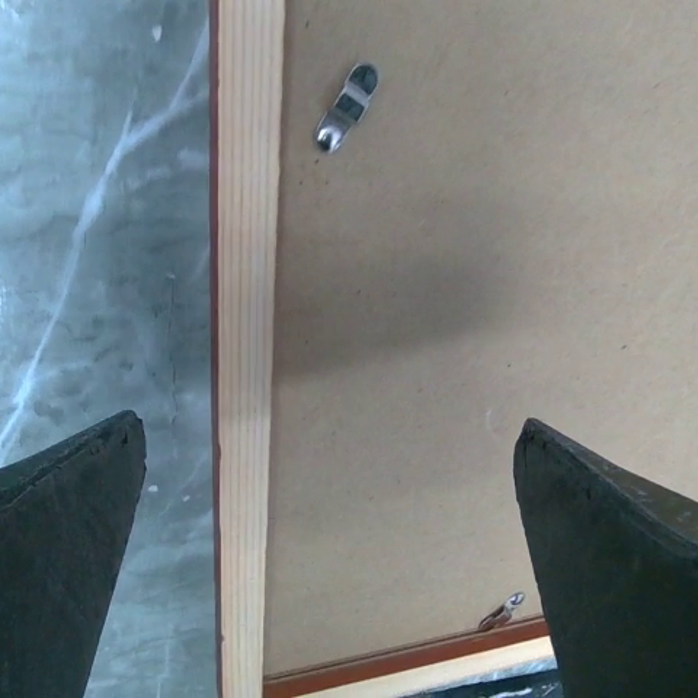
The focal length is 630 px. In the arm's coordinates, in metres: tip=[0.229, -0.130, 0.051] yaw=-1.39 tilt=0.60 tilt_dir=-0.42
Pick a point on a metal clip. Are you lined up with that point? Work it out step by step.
Metal clip: at (349, 108)
Where the gripper would land if it went straight down: (284, 359)
Gap right in the picture ≈ 0.020 m
Gap up in the picture ≈ 0.069 m
Picture right, in the arm's axes = (cos(yaw), sin(yaw)) = (cos(-1.39), sin(-1.39)) = (0.180, -0.984)
Picture up, in the arm's axes = (-sin(yaw), cos(yaw)) = (0.984, 0.180)
Move = gap right * picture right + gap up * picture up = 0.020 * (0.180, -0.984) + 0.069 * (0.984, 0.180) = (0.071, -0.007) m
Target = tip + move = (0.229, -0.130) + (0.071, -0.007) = (0.300, -0.137) m
Distance to move = sqrt(0.071^2 + (-0.007)^2) = 0.071 m
Lined up (within 0.02 m)? 0.071 >= 0.02, so no
